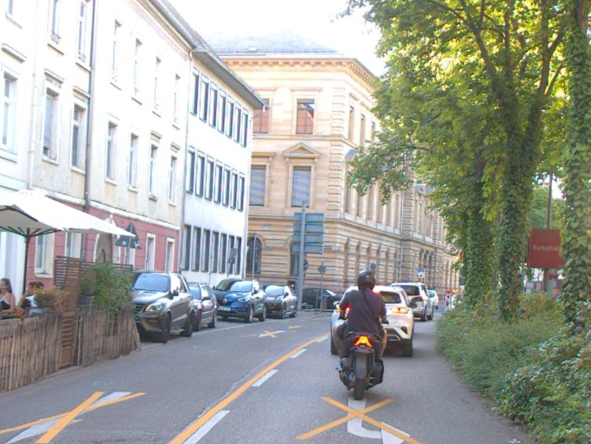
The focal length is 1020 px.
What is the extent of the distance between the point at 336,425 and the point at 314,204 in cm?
6055

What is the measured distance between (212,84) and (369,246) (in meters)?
31.7

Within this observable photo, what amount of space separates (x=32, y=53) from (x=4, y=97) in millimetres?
2362

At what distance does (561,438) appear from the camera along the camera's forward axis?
30.0 ft

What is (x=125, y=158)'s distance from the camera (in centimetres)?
3725

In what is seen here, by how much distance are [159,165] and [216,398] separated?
96.5ft

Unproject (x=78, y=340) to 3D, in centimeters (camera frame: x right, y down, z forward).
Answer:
(-386, 200, 1796)

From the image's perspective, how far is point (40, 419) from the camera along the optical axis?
11154 mm

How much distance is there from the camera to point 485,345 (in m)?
15.2

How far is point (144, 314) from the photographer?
22481mm

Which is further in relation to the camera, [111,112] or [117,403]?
[111,112]

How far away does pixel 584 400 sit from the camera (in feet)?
31.2

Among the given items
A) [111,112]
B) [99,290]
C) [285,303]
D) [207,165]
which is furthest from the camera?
[207,165]

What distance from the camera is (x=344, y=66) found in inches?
2802

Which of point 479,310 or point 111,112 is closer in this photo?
point 479,310

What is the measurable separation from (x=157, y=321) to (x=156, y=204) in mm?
17832

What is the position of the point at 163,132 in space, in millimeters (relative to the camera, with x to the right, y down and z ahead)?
(-5517, -3517, 42665)

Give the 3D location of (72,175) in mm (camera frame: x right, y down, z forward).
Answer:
(-7016, -1365, 32029)

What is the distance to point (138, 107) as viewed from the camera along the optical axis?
127 feet

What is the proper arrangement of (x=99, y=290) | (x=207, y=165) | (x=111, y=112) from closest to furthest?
(x=99, y=290) < (x=111, y=112) < (x=207, y=165)

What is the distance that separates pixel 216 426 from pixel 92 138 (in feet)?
78.2

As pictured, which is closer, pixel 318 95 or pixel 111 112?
pixel 111 112

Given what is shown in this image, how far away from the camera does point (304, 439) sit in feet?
33.0
